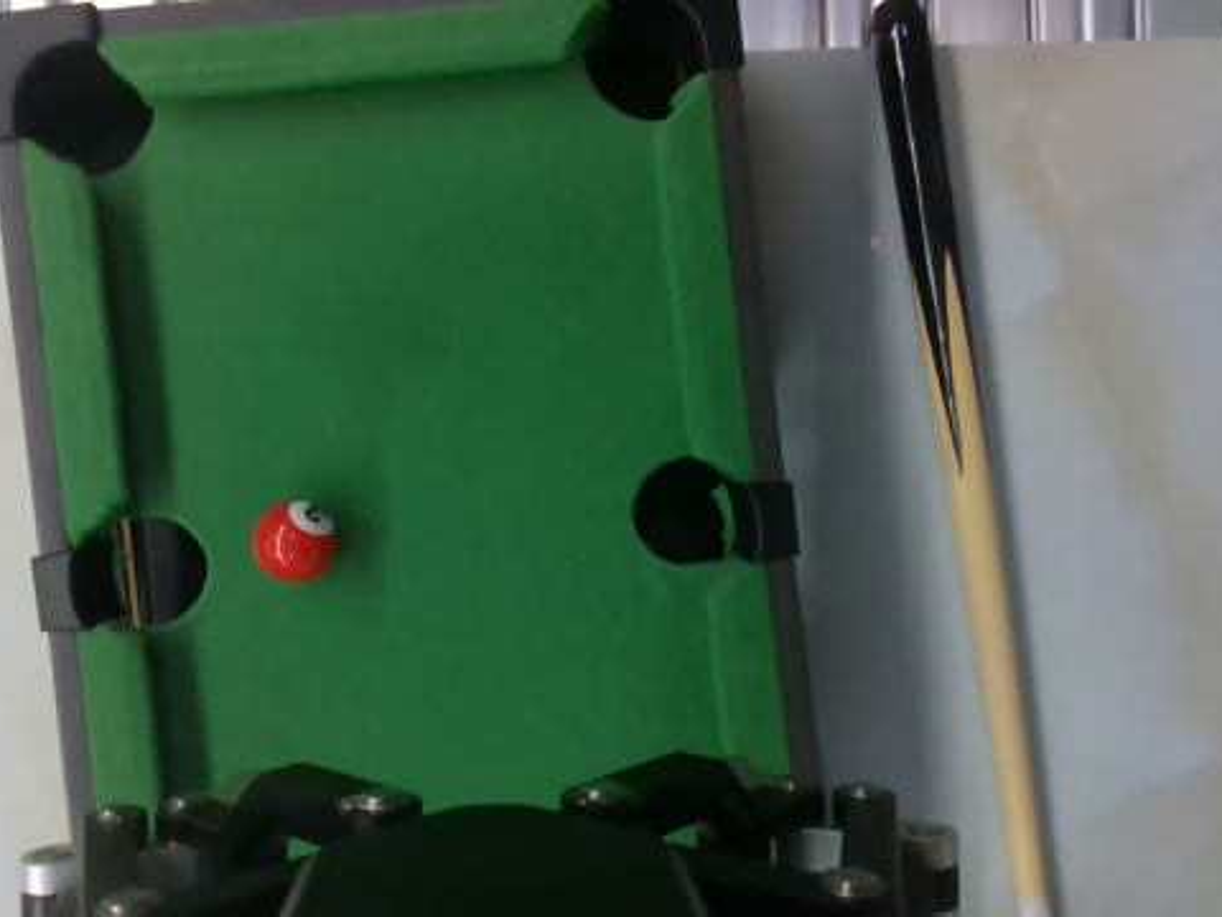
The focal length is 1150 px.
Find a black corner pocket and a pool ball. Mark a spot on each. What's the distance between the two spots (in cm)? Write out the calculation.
Black corner pocket: at (82, 113), depth ≈ 36.4 cm
Pool ball: at (296, 546), depth ≈ 34.6 cm
Offset across the image ≈ 15.2 cm
Depth offset = 36.4 - 34.6 = 1.8 cm
Total distance = sqrt(offset across the image^2 + depth offset^2) = sqrt(15.2^2 + 1.8^2) = 15.3 cm
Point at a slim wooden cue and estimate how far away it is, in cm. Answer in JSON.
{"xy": [902, 42], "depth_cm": 41.0}
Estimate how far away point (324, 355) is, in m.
0.366
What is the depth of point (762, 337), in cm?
35.4
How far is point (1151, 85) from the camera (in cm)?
42.6
